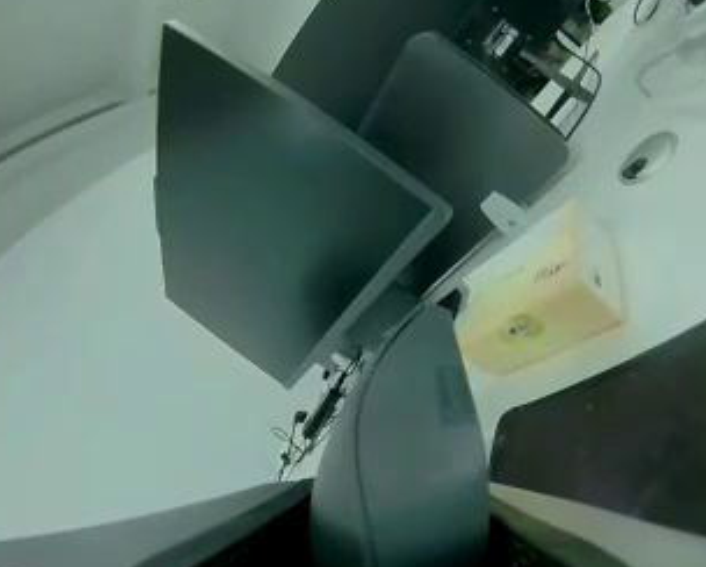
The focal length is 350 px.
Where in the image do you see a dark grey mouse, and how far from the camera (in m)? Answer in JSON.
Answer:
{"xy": [398, 477], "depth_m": 0.072}

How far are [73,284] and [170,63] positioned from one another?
1.861 meters

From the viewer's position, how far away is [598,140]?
355 mm

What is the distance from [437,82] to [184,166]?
0.305m

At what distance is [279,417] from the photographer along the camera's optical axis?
159.0cm

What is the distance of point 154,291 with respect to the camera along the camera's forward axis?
1.743 metres

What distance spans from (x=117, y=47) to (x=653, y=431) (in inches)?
140.94

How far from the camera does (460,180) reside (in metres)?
0.442

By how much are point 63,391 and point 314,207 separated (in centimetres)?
170.8

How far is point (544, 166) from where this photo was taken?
1.253 ft

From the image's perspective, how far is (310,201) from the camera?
1.077 ft

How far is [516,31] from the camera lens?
1.594ft

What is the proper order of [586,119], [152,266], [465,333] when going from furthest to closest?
[152,266] > [586,119] > [465,333]

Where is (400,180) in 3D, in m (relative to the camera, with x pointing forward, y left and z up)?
(0.274, -0.037, 0.083)

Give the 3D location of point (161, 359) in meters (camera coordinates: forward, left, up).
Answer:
(1.563, 0.925, -0.349)

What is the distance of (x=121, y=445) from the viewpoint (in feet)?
4.240

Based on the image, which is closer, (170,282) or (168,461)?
(170,282)

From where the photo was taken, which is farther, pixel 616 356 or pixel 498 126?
pixel 498 126
